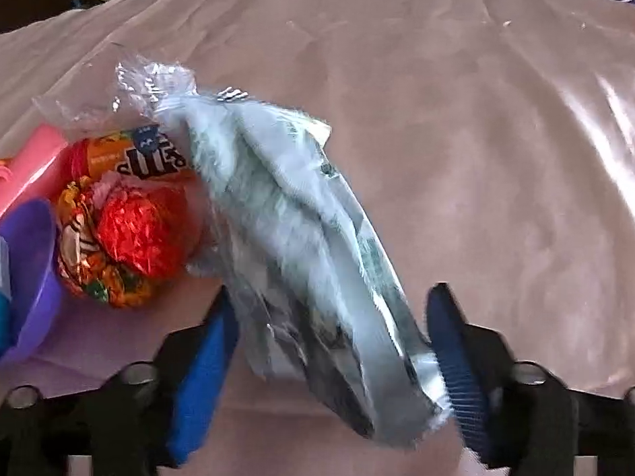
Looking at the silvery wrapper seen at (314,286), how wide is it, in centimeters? Best guess: 4.3 cm.
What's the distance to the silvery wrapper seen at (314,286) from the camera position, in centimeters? It's about 9.7 cm away.
